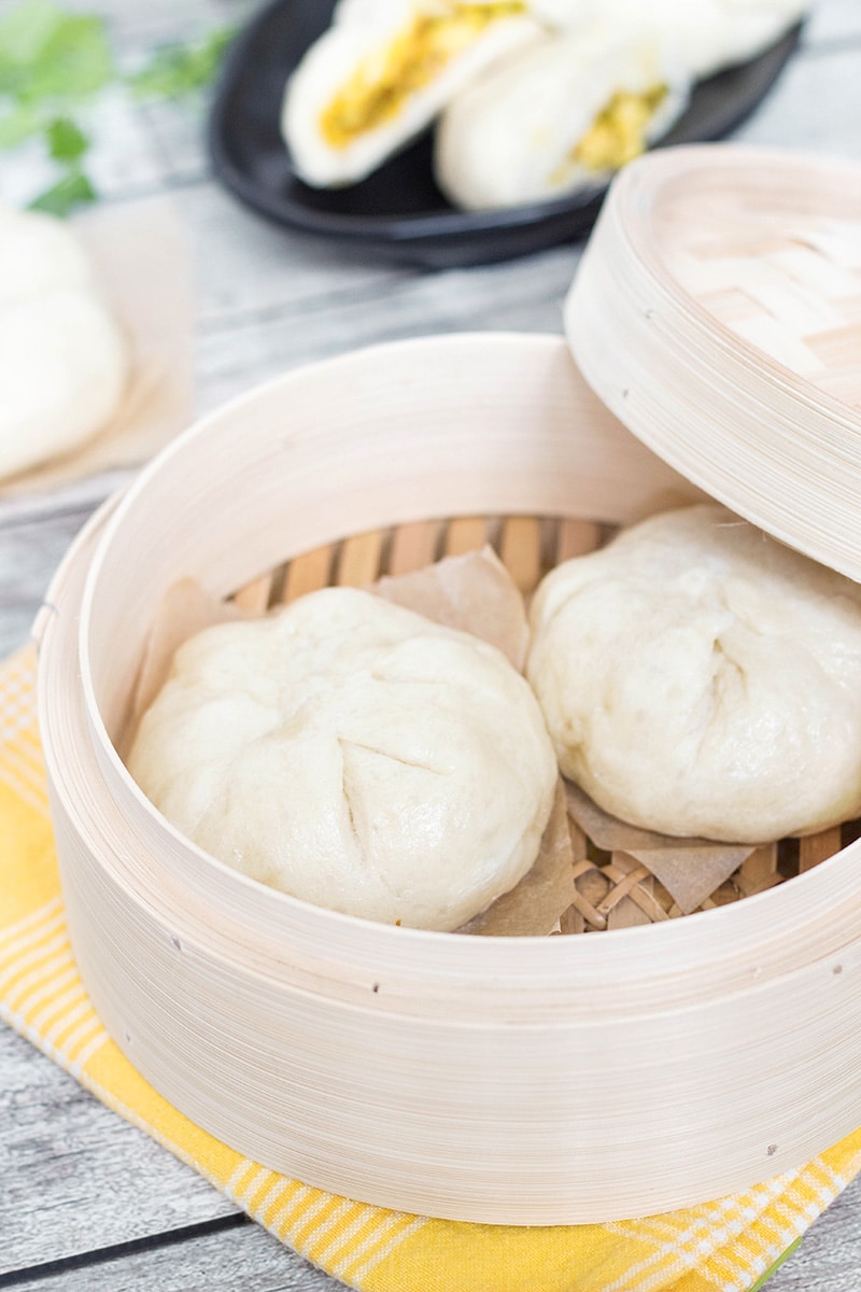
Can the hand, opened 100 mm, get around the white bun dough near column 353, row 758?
Yes
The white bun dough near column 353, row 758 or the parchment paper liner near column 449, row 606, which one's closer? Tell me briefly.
The white bun dough is closer.
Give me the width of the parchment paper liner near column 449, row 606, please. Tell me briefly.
Around 99 mm, I'd say.
